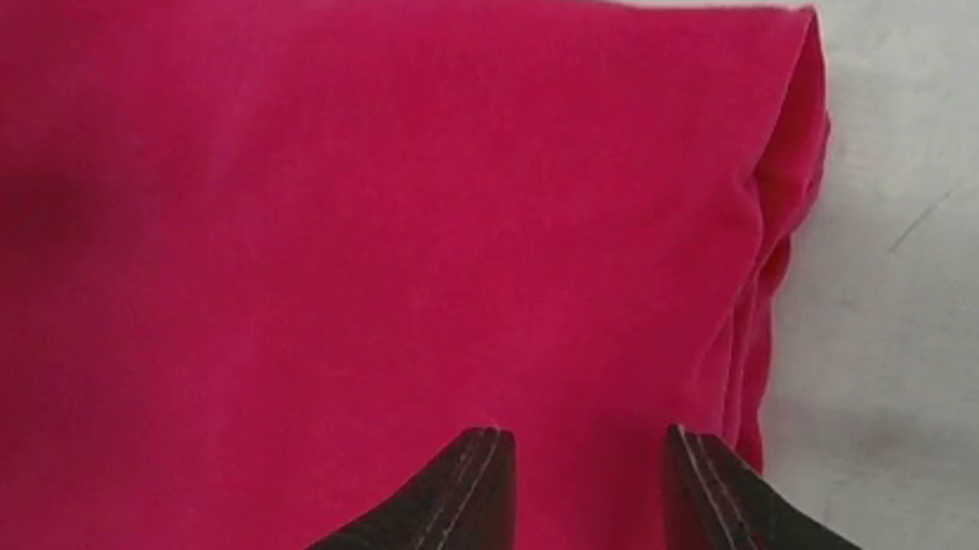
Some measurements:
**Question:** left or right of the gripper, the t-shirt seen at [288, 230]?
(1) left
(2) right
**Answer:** 1

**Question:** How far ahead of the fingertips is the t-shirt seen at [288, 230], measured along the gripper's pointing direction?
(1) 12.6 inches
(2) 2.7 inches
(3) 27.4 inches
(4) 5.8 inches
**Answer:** 2

